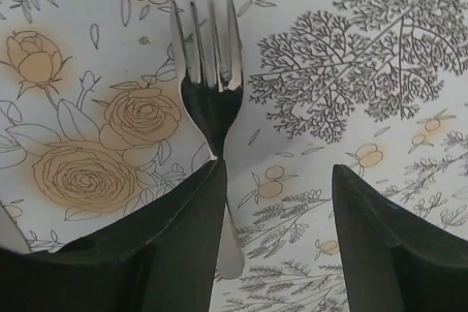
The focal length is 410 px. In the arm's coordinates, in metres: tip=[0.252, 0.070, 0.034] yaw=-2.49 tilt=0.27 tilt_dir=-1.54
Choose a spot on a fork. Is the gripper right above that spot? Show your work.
Fork: at (212, 82)
Where the gripper would land: (270, 135)
Gap right in the image ≈ -0.020 m
Gap up in the image ≈ 0.028 m
Image right, in the arm's axes = (cos(yaw), sin(yaw)) = (cos(-2.49), sin(-2.49)) = (-0.795, -0.606)
Image up, in the arm's axes = (-sin(yaw), cos(yaw)) = (0.606, -0.795)
Move = gap right * image right + gap up * image up = -0.020 * (-0.795, -0.606) + 0.028 * (0.606, -0.795) = (0.033, -0.010) m
New position = tip + move = (0.252, 0.070) + (0.033, -0.010) = (0.285, 0.060) m
Distance to move = sqrt(0.033^2 + (-0.010)^2) = 0.034 m
Lined up (within 0.02 m)? 0.034 >= 0.02, so no
